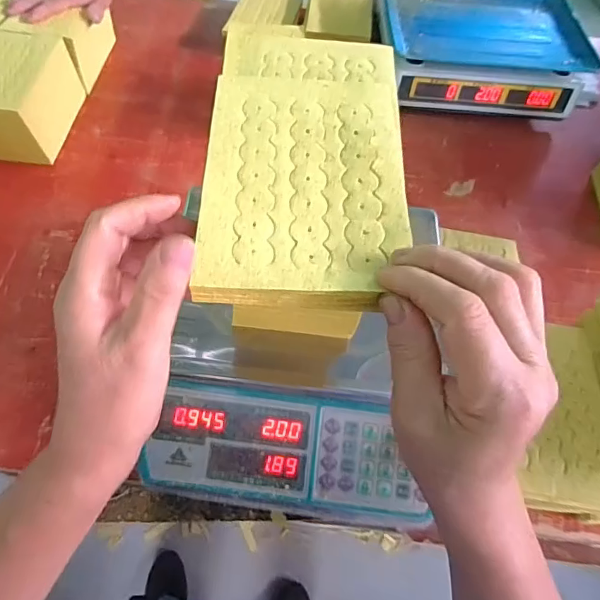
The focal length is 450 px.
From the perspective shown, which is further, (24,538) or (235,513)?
(235,513)

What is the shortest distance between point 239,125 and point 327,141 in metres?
0.06

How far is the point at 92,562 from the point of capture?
1.22 metres

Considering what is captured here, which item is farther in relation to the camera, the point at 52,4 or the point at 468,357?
the point at 52,4

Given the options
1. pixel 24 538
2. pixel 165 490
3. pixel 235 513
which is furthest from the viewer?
pixel 235 513

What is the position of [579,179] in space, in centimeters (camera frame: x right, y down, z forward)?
(43.7, -19.3, 73.1)

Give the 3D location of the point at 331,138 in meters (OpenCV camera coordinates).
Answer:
(0.020, -0.103, 0.278)

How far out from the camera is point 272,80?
0.960 feet

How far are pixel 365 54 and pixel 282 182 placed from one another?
0.15m

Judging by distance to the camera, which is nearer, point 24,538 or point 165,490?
point 24,538

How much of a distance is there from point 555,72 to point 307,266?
71.6 cm

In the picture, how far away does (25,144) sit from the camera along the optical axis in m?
0.59

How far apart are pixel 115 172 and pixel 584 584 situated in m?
1.51

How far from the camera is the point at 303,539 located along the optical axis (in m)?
1.26

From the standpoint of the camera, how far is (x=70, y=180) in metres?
0.64

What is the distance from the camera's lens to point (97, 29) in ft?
2.20

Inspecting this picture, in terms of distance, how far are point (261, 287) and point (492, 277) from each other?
0.354 feet

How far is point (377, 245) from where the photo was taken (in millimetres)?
254

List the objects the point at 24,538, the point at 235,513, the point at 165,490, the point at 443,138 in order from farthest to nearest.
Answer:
the point at 235,513 → the point at 443,138 → the point at 165,490 → the point at 24,538

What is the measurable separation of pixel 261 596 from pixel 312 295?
1224 mm

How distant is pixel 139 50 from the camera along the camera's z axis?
2.505 ft

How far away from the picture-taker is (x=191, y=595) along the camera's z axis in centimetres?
120.2

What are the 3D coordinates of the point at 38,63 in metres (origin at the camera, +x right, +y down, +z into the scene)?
(-0.370, -0.333, 0.574)
